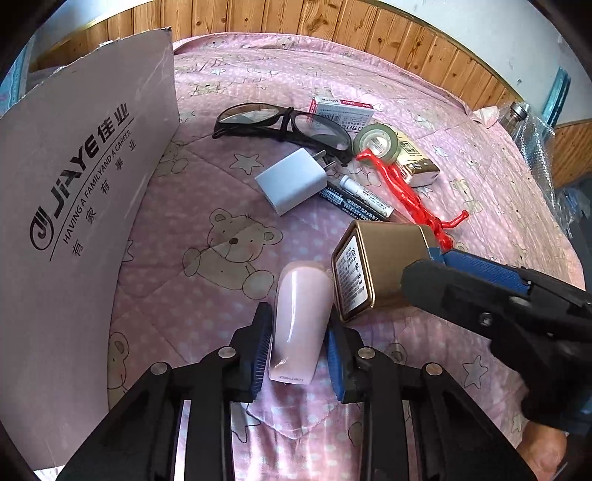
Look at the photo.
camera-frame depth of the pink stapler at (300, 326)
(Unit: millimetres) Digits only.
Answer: 88
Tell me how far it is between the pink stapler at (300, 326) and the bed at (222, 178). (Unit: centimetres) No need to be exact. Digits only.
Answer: 14
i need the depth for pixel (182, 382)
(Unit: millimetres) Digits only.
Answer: 63
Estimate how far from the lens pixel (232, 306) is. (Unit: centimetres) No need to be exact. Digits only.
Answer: 12
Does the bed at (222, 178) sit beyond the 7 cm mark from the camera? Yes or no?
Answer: Yes.
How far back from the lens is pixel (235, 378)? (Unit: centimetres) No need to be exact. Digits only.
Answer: 7
